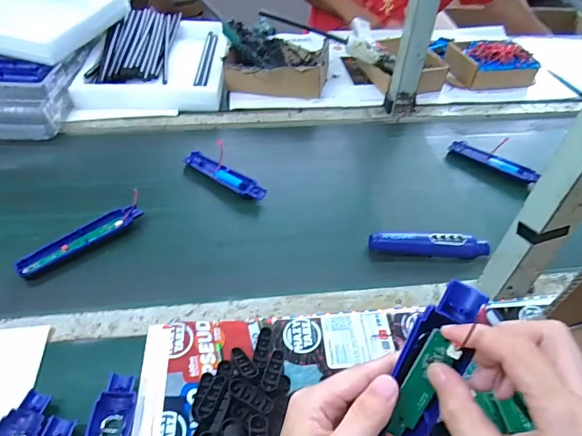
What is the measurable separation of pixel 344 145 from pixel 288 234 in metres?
0.254

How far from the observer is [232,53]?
34.58 inches

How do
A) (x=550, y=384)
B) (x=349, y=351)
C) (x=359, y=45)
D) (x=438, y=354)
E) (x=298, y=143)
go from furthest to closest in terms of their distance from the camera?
(x=359, y=45)
(x=298, y=143)
(x=349, y=351)
(x=438, y=354)
(x=550, y=384)

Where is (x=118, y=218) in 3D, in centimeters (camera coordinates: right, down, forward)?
(-25.3, 0.1, 60.3)

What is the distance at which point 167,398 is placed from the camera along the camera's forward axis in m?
0.423

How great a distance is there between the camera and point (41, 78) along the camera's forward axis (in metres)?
0.747

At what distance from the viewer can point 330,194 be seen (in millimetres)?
712

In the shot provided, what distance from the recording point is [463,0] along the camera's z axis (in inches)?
51.74

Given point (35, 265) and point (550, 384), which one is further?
point (35, 265)

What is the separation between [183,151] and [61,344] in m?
0.379

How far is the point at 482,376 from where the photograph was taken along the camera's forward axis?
25.8cm

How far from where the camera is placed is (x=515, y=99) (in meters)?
0.941

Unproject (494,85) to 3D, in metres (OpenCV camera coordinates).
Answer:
(0.494, -0.322, 1.000)

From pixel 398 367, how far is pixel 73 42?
35.96 inches

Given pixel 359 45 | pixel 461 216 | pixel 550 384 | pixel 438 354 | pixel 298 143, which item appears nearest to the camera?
pixel 550 384

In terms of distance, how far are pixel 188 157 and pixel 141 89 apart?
0.792 feet

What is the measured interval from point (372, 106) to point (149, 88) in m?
0.468

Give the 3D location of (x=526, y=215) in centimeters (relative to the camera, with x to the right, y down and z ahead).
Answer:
(26.1, -0.3, 45.6)

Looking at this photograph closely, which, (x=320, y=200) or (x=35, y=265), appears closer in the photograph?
(x=35, y=265)

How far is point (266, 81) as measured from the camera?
85.7cm

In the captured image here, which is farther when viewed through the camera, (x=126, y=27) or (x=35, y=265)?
(x=126, y=27)

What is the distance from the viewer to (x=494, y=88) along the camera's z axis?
3.265 feet

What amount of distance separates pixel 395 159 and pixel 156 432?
0.600 m
